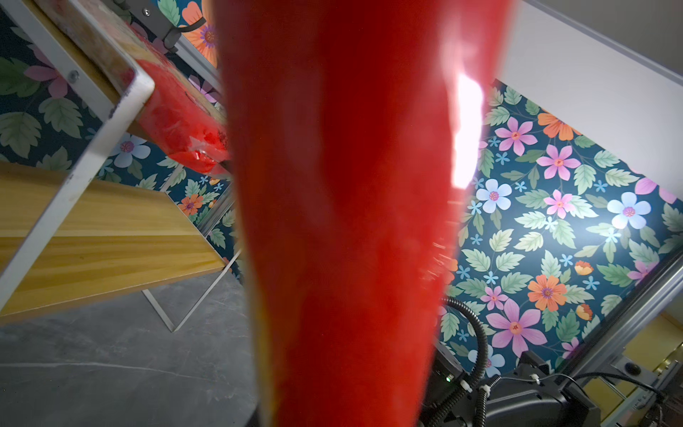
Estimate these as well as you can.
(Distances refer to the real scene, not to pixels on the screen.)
pixel (198, 158)–pixel (509, 186) distance	766 millimeters
pixel (558, 151)/pixel (134, 323) closer to camera	pixel (134, 323)
pixel (198, 158) range from camera	160 millimeters
